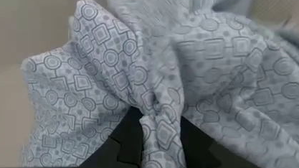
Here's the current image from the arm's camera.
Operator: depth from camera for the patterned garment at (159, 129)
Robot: The depth is 3.1 inches.
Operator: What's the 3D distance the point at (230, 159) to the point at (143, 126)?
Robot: About 1.2 inches apart.
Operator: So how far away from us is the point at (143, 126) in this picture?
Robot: Roughly 3.3 inches.
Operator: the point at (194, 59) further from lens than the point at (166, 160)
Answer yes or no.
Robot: yes
